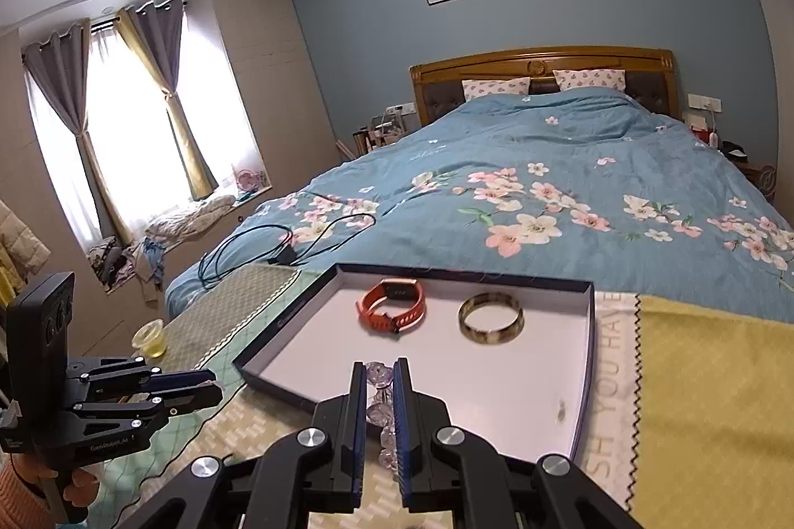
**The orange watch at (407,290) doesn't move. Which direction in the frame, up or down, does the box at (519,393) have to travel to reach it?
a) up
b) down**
a) up

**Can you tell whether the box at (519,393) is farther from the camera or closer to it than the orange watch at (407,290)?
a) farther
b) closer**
b) closer

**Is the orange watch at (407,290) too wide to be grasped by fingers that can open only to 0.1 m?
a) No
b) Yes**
a) No

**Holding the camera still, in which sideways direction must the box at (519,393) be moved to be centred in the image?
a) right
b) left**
b) left

